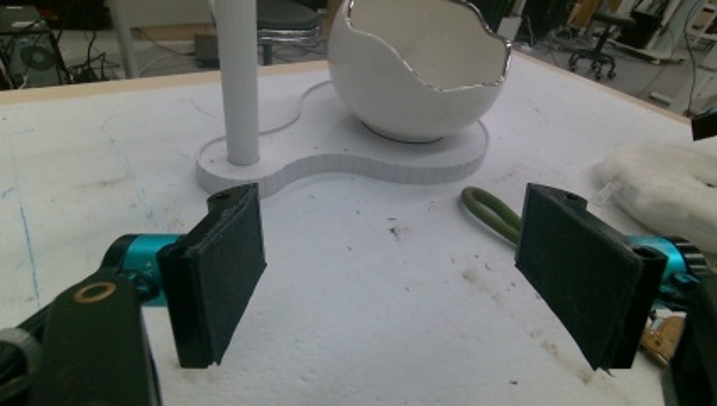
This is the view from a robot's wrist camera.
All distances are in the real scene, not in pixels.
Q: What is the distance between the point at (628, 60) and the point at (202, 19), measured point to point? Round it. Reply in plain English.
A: It's about 377 cm.
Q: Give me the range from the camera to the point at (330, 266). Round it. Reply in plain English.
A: Maybe 20 cm.
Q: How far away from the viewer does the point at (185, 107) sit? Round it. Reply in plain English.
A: Approximately 31 cm.
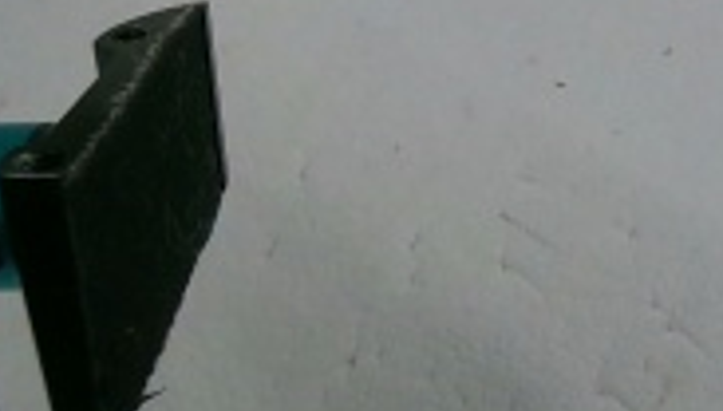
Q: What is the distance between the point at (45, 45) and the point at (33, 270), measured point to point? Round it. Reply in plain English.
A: It's about 14 cm.
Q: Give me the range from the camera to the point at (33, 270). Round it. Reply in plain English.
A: Maybe 8 cm.
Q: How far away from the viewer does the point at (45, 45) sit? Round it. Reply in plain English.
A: Approximately 20 cm.
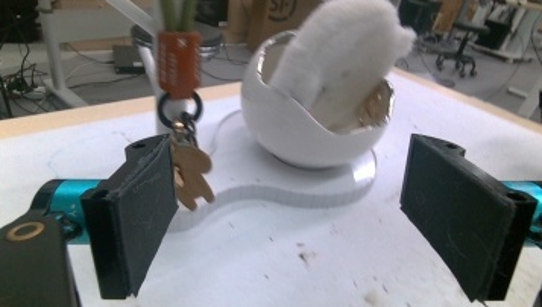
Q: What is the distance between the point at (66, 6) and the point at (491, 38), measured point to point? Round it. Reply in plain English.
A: It's about 401 cm.
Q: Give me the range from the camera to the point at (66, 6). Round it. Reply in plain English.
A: Maybe 149 cm.
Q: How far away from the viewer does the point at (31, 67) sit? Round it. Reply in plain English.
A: Approximately 171 cm.
